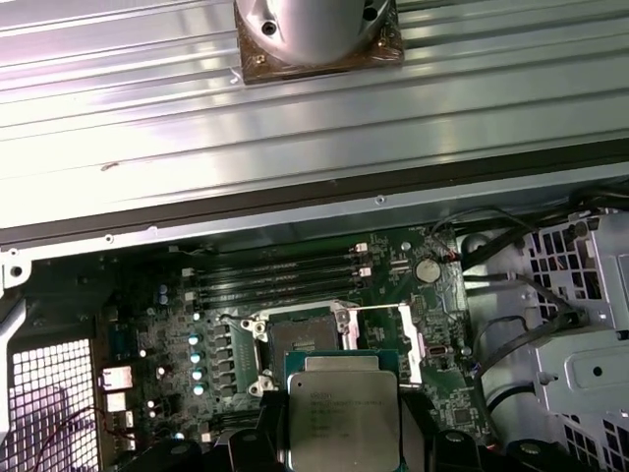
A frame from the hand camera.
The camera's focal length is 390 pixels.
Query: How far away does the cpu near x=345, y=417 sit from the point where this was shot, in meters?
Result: 0.147 meters.
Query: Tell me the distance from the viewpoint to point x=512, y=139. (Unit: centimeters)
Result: I'd say 36.6 centimeters.
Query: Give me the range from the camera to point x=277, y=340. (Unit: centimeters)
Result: Its depth is about 33.0 centimeters.
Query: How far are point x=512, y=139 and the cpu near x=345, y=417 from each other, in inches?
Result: Roughly 12.8 inches in a straight line.
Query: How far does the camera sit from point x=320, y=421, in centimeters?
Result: Roughly 14.8 centimeters from the viewpoint.
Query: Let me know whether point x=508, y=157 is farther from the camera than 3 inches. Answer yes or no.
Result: Yes
